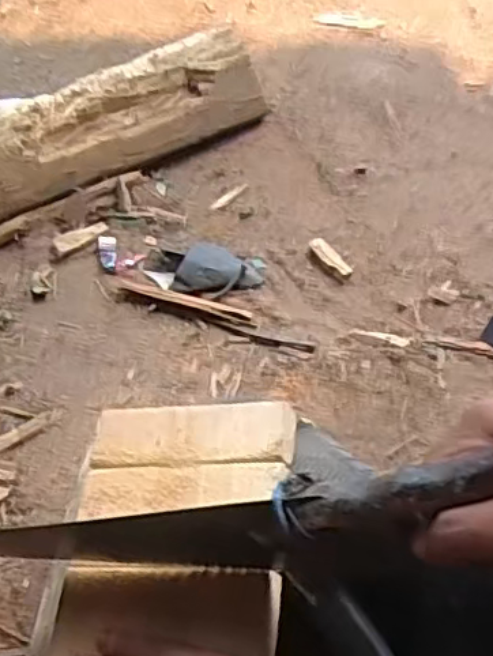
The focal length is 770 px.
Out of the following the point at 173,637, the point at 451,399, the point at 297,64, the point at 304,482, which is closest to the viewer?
the point at 304,482

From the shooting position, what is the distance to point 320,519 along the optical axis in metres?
0.335

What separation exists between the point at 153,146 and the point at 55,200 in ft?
0.340

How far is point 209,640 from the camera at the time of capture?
1.347 ft

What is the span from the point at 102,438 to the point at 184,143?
341 millimetres

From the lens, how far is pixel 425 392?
0.615 m

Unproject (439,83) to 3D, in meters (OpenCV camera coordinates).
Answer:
(0.191, -0.242, 0.772)

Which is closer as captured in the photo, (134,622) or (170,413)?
(134,622)

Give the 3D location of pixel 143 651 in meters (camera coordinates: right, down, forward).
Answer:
(-0.054, 0.171, 0.407)

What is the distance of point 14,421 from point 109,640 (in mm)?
249

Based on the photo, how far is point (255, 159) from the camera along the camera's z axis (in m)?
0.733

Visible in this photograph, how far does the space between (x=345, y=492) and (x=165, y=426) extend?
0.170 metres

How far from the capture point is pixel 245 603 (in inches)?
16.45

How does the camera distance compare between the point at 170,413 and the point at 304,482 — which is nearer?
the point at 304,482

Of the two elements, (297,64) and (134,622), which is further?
(297,64)

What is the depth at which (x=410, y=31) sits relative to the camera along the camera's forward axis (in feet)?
2.630

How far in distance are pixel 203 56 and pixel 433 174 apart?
0.801 ft

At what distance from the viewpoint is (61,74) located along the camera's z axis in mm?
799

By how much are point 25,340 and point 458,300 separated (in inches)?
14.54

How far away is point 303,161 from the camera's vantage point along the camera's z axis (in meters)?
0.730

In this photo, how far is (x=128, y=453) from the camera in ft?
1.568

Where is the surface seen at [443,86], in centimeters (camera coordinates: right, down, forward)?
(19.4, -23.9, 77.1)

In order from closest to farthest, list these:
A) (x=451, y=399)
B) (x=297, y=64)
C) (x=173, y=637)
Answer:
(x=173, y=637) → (x=451, y=399) → (x=297, y=64)
